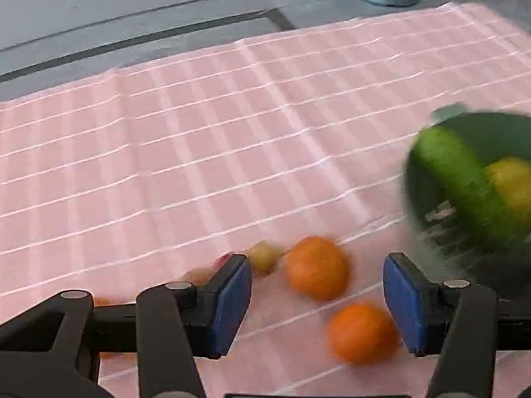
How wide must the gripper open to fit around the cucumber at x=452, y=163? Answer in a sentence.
The width of the cucumber at x=452, y=163 is 1.1 in.

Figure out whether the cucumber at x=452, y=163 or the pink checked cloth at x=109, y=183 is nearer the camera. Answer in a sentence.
Of the pink checked cloth at x=109, y=183 and the cucumber at x=452, y=163, the camera is closer to the cucumber.

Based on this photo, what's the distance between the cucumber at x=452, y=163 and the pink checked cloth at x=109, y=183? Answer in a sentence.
The real-world distance between the cucumber at x=452, y=163 and the pink checked cloth at x=109, y=183 is approximately 11.5 in.

